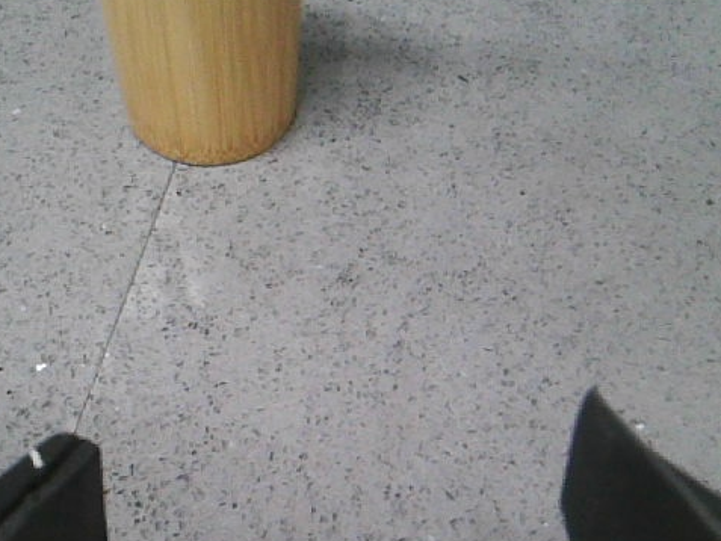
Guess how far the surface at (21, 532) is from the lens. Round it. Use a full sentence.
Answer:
From where the picture was taken, the surface at (21, 532) is about 9 centimeters away.
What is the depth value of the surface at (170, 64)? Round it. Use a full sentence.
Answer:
The distance between the camera and the surface at (170, 64) comes out to 28 centimeters.
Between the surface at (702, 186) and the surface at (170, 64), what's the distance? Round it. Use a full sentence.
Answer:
The vector from the surface at (702, 186) to the surface at (170, 64) has a length of 24 centimeters.
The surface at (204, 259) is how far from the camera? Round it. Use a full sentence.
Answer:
Seen from the camera, the surface at (204, 259) lies at a depth of 30 centimeters.
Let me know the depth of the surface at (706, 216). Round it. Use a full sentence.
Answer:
The surface at (706, 216) is at a depth of 34 centimeters.
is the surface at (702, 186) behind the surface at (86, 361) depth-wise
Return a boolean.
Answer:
true
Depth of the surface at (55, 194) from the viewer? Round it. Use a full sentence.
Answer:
From where the picture was taken, the surface at (55, 194) is about 31 centimeters away.
